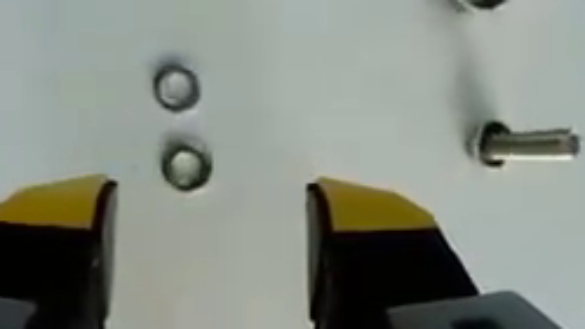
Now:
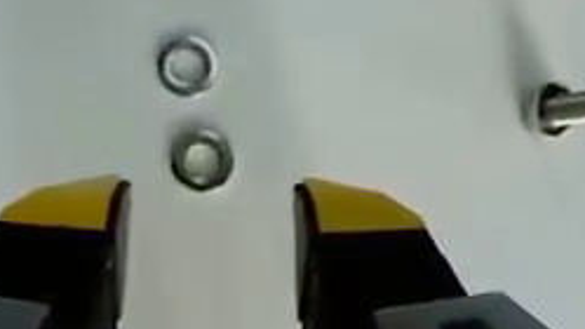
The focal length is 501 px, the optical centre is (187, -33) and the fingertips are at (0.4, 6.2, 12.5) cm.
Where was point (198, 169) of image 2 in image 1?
[182, 172]
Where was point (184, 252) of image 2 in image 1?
[171, 249]
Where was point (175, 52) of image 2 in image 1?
[168, 75]
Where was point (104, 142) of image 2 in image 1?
[101, 147]
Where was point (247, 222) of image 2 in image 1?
[228, 220]
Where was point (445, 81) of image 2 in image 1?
[398, 114]
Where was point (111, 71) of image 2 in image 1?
[109, 88]
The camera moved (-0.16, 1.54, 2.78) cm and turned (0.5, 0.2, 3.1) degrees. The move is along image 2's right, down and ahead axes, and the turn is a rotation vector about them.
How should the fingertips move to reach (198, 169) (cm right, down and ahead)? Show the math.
Match in image 1: (182, 172)
Lens distortion: too large to triangulate
Depth by eye ≈ 14.2 cm
Right of the camera ≈ 0.3 cm
Down from the camera ≈ 6.0 cm
Offset = (right, down, depth) - fingertips = (0.3, 6.0, 14.2) - (0.4, 6.2, 12.5) = (-0.1, -0.2, 1.7) cm
Between the fingers? no
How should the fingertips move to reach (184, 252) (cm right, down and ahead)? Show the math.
Match in image 1: (171, 249)
Lens distortion: too large to triangulate
Depth by eye ≈ 13.4 cm
Right of the camera ≈ -0.1 cm
Down from the camera ≈ 8.6 cm
Offset = (right, down, depth) - fingertips = (-0.1, 8.6, 13.4) - (0.4, 6.2, 12.5) = (-0.5, 2.4, 0.9) cm
Between the fingers? no
